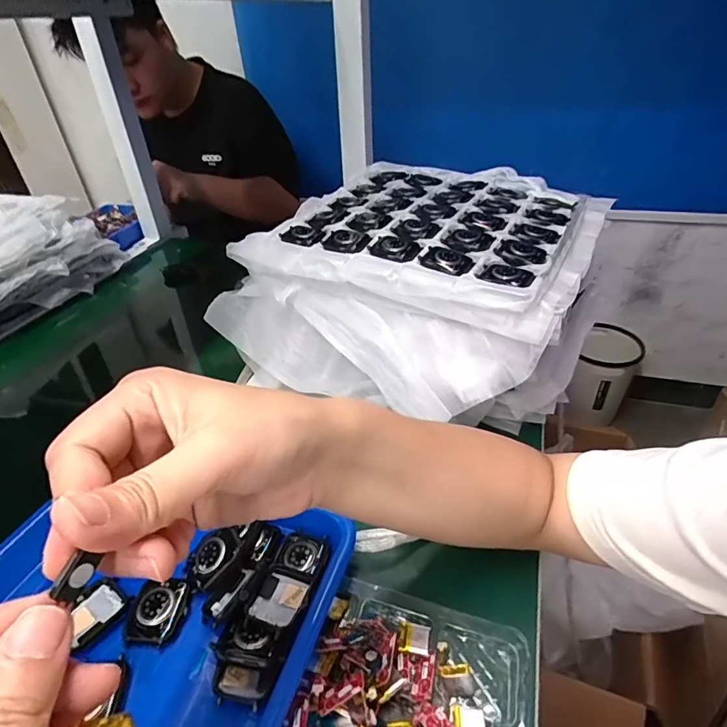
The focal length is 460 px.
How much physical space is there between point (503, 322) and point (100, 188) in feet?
5.115

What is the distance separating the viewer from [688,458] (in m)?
0.263

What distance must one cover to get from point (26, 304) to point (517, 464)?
707 mm

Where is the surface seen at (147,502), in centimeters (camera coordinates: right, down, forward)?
(-6.7, 4.3, 14.3)

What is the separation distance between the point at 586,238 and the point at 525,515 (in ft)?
1.020

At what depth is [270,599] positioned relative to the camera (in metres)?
0.311

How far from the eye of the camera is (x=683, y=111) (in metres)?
0.557

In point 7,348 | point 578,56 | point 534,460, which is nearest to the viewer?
point 534,460

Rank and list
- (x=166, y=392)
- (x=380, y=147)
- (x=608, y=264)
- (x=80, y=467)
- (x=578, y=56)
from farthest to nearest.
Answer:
(x=608, y=264) > (x=380, y=147) > (x=578, y=56) > (x=166, y=392) > (x=80, y=467)

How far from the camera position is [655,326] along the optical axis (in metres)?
1.180

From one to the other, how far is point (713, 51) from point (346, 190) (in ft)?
1.271

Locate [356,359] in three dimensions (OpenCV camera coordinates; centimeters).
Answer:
(-0.7, -0.4, 44.4)

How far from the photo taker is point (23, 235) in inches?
27.01

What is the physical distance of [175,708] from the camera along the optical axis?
0.272 meters

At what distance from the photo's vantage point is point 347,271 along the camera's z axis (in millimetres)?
432

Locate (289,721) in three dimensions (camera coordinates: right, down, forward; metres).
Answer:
(-0.043, 0.206, 0.266)

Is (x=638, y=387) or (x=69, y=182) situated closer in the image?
(x=638, y=387)

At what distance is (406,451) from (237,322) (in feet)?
1.048

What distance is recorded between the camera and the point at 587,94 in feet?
1.672

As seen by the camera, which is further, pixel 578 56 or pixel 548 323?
pixel 578 56

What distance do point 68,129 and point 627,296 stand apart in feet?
5.569

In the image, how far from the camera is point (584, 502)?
0.948 feet

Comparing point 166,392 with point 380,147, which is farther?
point 380,147
